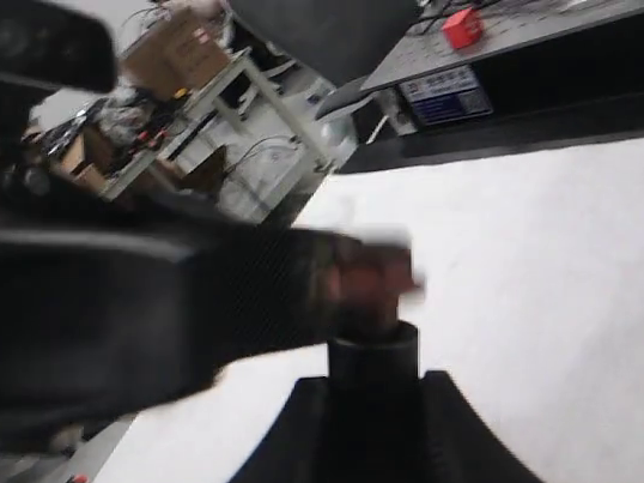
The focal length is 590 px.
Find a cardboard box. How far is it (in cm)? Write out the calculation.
Position in the image: (176, 56)
Edges: (142, 86), (208, 32)
Span in pixels = sqrt((208 - 142)^2 + (86 - 32)^2) = 85 px
Actual span: about 20.2 cm
Distance = focal length * actual span / span in pixels = 590 * 20.2 / 85 = 140.2 cm
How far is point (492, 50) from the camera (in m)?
0.546
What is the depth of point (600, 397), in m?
0.325
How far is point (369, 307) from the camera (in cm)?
10.6
